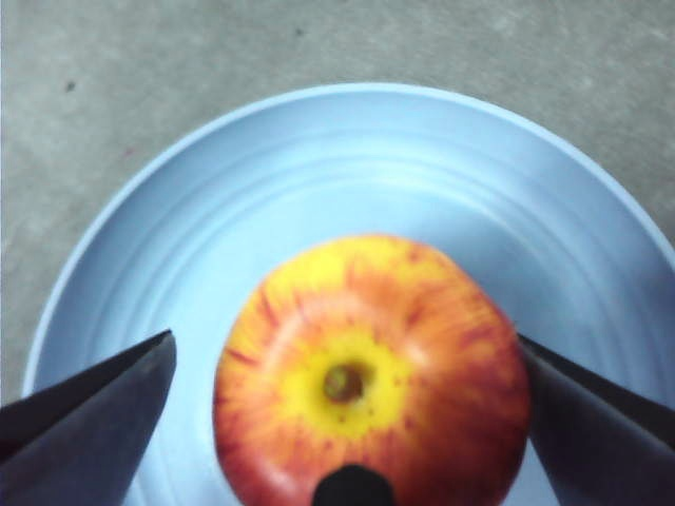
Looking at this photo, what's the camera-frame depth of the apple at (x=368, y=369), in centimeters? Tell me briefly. Around 9.4 centimetres.
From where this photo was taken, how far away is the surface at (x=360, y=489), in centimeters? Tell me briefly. It's about 6.4 centimetres away.
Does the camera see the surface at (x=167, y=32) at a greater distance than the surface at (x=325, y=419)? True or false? true
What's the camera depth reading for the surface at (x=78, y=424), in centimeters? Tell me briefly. I'd say 8.8 centimetres.
